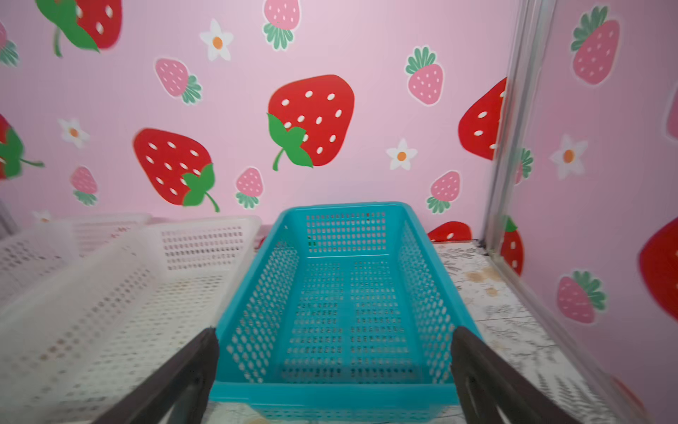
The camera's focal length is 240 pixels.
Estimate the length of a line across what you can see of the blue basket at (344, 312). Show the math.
True size ≈ 25.7 cm
Opposite edges: (227, 309), (468, 313)
Size in pixels = √((468 − 227)² + (313 − 309)²) = 241 px
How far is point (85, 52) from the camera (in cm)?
46.5
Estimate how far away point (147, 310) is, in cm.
41.8
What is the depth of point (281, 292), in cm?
38.0
